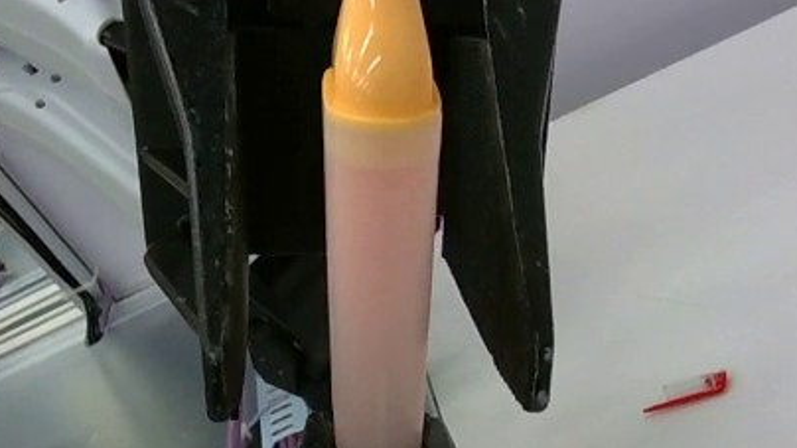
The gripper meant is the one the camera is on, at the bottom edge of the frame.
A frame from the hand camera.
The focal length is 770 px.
Query: How far the fingers are from the orange pen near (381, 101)? [cm] Number only.
Result: 7.4
